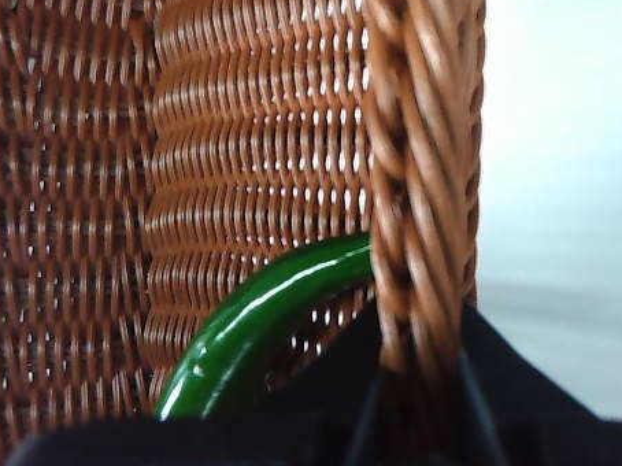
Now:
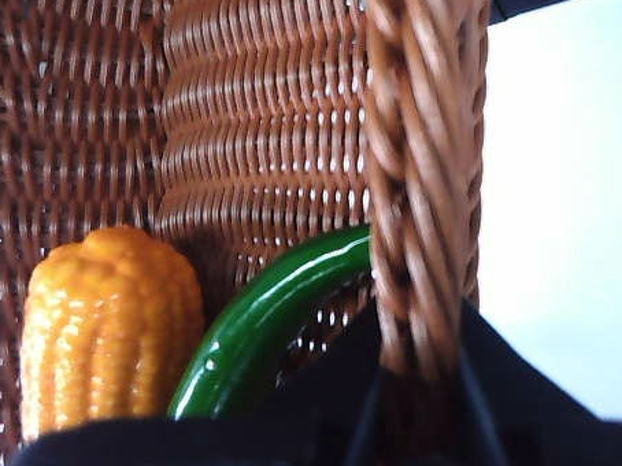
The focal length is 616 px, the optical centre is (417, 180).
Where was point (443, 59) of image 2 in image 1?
moved
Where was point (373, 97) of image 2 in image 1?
moved
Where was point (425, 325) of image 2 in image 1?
moved
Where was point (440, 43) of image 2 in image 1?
moved
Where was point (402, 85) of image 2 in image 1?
moved
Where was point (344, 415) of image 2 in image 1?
on the gripper
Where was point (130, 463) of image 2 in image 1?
on the gripper
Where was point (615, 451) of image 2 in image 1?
on the gripper
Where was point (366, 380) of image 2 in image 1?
on the gripper
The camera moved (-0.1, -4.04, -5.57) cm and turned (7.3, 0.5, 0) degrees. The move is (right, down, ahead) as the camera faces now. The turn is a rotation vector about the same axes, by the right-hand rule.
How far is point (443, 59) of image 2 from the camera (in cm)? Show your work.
Same point in image 1: it moved, so can't triangulate
Depth by eye ≈ 9.5 cm
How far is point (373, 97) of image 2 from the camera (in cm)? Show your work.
Same point in image 1: it moved, so can't triangulate
Depth by eye ≈ 9.8 cm
